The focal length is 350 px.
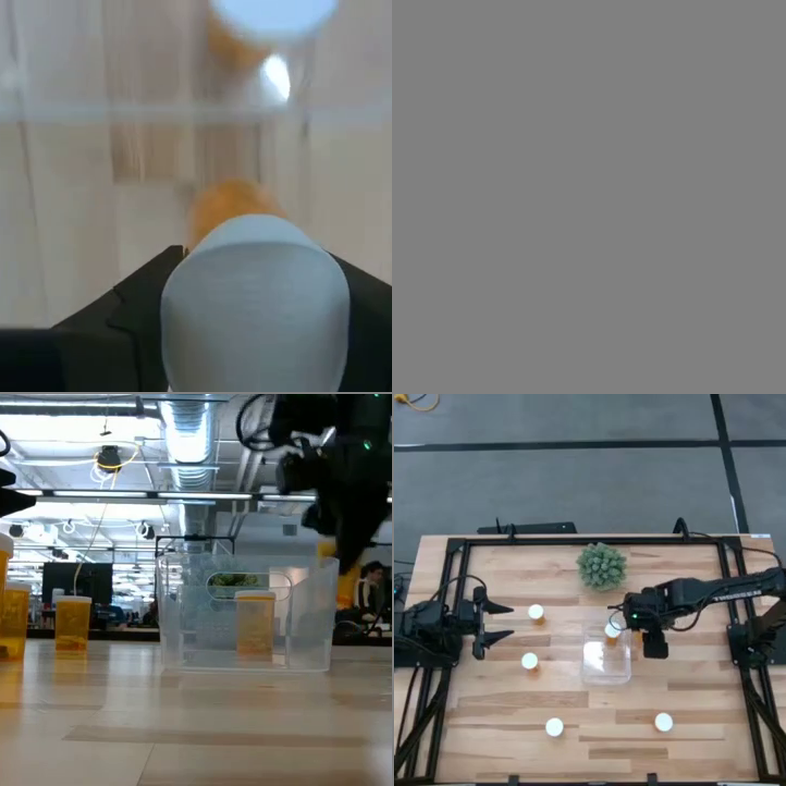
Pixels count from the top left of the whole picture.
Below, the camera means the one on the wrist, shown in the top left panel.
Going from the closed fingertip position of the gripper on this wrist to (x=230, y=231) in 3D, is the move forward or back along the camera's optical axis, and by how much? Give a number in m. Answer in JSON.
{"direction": "back", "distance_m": 0.030}

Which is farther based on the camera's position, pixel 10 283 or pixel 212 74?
pixel 10 283

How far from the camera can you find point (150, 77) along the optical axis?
0.183m

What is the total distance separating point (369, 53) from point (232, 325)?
0.546 feet

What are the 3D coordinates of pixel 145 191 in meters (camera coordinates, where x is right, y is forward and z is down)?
(-0.027, 0.193, -0.003)

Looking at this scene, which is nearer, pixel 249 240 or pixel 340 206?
pixel 249 240

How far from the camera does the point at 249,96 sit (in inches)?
7.21

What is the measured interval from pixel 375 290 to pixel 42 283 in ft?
0.601

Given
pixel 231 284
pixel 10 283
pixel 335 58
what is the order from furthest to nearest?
pixel 10 283 → pixel 335 58 → pixel 231 284

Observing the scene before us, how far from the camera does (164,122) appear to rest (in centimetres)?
18.7

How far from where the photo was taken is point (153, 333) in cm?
6.9

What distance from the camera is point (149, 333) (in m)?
0.067

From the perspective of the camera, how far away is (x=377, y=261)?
0.653ft

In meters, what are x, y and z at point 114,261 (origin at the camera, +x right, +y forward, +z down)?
(-0.046, 0.200, 0.037)

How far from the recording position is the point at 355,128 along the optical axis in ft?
0.607

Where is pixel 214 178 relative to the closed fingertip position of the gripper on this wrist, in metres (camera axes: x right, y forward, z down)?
(-0.004, 0.082, -0.029)

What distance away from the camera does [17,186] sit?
0.194 m

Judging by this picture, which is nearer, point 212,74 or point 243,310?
point 243,310

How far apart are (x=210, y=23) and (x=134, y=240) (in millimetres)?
120

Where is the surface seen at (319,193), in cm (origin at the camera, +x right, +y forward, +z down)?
(6.8, 19.2, -0.1)

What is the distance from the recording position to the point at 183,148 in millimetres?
189

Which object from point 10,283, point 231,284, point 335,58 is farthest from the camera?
point 10,283

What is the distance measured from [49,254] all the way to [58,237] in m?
0.012

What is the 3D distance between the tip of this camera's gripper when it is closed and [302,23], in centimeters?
7.5

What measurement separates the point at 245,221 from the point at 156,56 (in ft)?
0.426

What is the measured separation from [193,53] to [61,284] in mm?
146

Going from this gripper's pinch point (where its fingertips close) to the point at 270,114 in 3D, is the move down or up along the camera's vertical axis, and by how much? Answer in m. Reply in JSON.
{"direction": "up", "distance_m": 0.062}
